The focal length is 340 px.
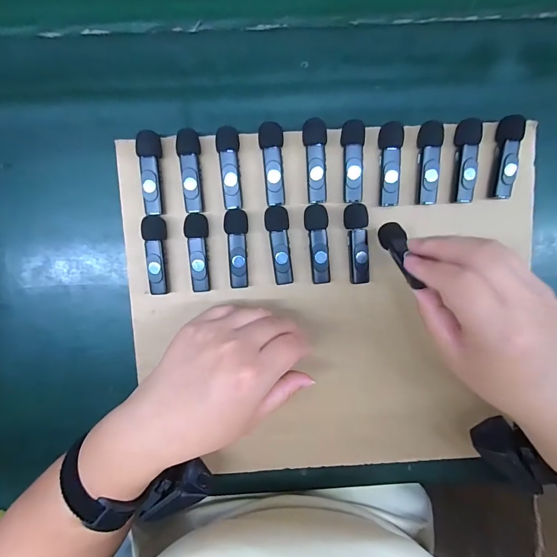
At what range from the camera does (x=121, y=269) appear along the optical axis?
0.294 meters

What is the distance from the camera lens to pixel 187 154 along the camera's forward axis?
0.273 meters

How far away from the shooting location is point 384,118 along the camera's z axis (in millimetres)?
281

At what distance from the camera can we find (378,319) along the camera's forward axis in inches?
11.90

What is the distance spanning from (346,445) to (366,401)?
45mm

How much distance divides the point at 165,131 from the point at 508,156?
277 millimetres

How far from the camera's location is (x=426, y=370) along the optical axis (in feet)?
0.992

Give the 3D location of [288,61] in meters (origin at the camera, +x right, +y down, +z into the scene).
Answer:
(0.008, -0.178, 0.286)

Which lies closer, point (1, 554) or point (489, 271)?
point (489, 271)

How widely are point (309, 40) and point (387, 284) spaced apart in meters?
0.215

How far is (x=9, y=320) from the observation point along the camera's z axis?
0.298m

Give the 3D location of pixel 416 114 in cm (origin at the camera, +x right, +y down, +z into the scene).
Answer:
(11.1, -13.2, 28.3)

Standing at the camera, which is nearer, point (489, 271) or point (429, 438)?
point (489, 271)

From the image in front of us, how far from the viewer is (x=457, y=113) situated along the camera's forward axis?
287mm

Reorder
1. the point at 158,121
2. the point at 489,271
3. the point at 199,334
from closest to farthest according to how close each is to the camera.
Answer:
the point at 489,271 → the point at 199,334 → the point at 158,121

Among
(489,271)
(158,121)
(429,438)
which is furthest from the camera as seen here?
(429,438)

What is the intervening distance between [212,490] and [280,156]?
0.915ft

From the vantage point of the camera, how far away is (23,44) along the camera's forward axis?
0.923 feet

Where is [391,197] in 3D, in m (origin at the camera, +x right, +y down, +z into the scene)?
(0.093, -0.066, 0.285)

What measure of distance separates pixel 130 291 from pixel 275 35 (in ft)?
0.815

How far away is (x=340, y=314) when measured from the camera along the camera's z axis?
30.3 cm

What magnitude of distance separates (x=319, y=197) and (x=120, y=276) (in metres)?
0.184

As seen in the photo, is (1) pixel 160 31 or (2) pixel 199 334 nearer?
(2) pixel 199 334
